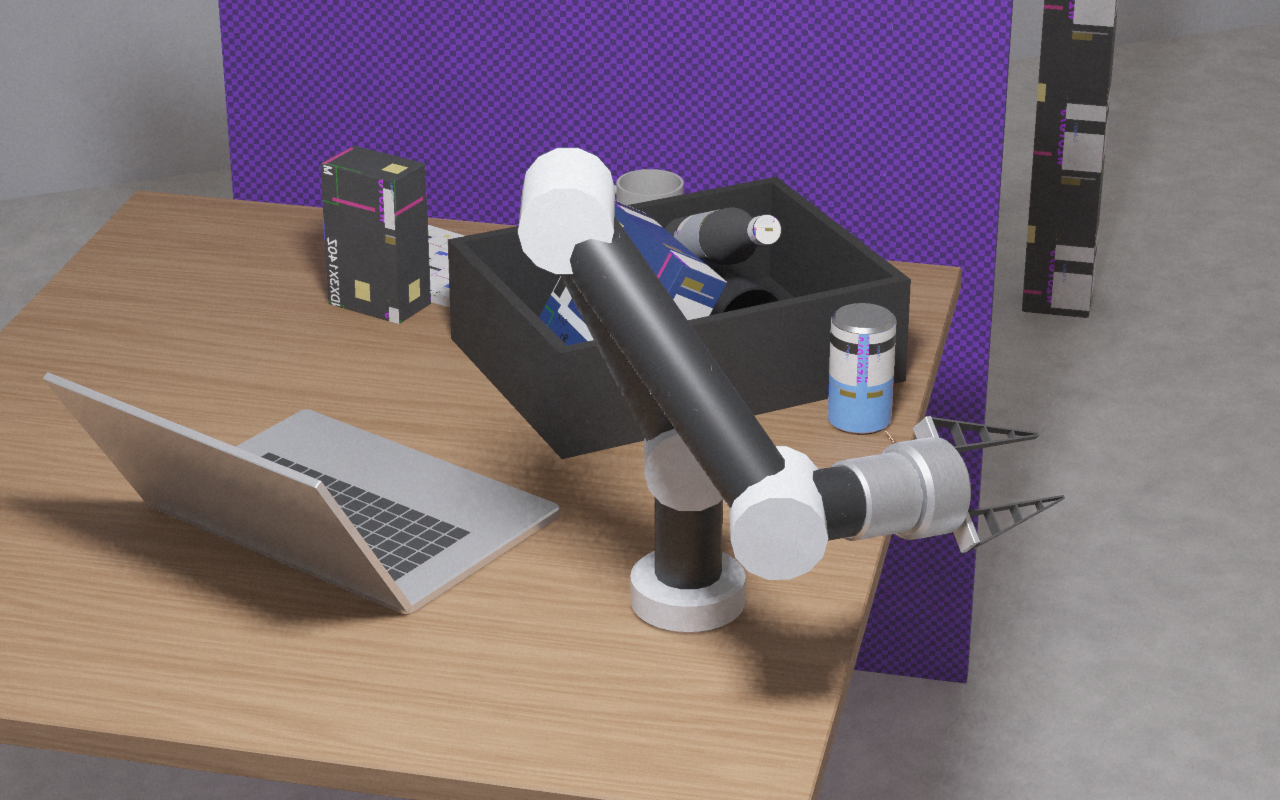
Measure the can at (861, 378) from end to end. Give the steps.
True span ≈ 13.4 cm
Edge pixels: (859, 434), (864, 303)
Span in the image = √((864 - 859)² + (434 - 303)²) = 131 px
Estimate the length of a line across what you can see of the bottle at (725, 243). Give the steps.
True span ≈ 5.8 cm
Edge pixels: (719, 210), (730, 264)
Span in the image = √((730 - 719)² + (264 - 210)²) = 55 px
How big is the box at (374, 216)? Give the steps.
True span ≈ 18.6 cm
Edge pixels: (372, 150), (379, 318)
Span in the image = √((379 - 372)² + (318 - 150)²) = 168 px
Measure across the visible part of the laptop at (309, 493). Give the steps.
True span ≈ 42.6 cm
Edge pixels: (59, 398), (489, 562)
Span in the image = √((489 - 59)² + (562 - 398)²) = 460 px
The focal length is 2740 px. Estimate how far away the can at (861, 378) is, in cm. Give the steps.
Distance = focal length × true span / span in the image = 2740 × 13.4 / 131 = 280.3 cm
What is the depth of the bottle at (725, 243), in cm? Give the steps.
Distance = focal length × true span / span in the image = 2740 × 5.8 / 55 = 288.9 cm
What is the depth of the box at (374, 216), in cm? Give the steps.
Distance = focal length × true span / span in the image = 2740 × 18.6 / 168 = 303.4 cm
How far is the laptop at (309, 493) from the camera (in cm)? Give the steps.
Distance = focal length × true span / span in the image = 2740 × 42.6 / 460 = 253.7 cm
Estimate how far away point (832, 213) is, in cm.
354.6
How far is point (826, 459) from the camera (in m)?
2.764
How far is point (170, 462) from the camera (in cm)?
251.5
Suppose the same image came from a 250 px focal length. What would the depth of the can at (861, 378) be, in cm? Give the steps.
Distance = focal length × true span / span in the image = 250 × 13.4 / 131 = 25.6 cm
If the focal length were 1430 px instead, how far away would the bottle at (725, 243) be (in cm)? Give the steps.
Distance = focal length × true span / span in the image = 1430 × 5.8 / 55 = 150.8 cm
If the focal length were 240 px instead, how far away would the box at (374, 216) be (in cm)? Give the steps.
Distance = focal length × true span / span in the image = 240 × 18.6 / 168 = 26.6 cm
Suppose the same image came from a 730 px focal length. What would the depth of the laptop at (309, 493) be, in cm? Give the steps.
Distance = focal length × true span / span in the image = 730 × 42.6 / 460 = 67.6 cm
